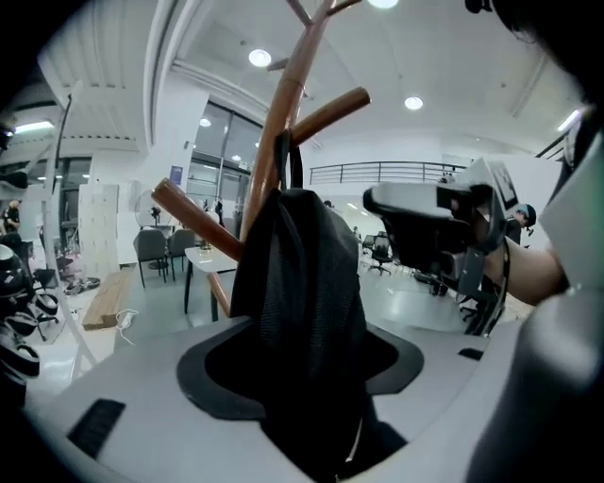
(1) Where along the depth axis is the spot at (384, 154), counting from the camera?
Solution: 432.1 centimeters
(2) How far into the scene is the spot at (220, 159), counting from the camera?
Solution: 363.2 centimeters
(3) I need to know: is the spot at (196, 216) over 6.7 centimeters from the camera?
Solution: yes
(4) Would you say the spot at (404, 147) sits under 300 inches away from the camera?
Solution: yes
